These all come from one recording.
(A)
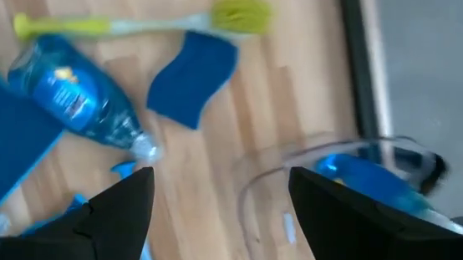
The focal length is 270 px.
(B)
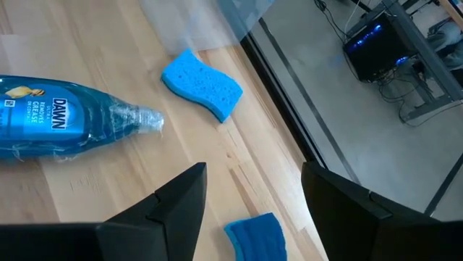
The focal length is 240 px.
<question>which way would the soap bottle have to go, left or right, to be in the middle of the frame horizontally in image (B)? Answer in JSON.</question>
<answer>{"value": "right"}</answer>
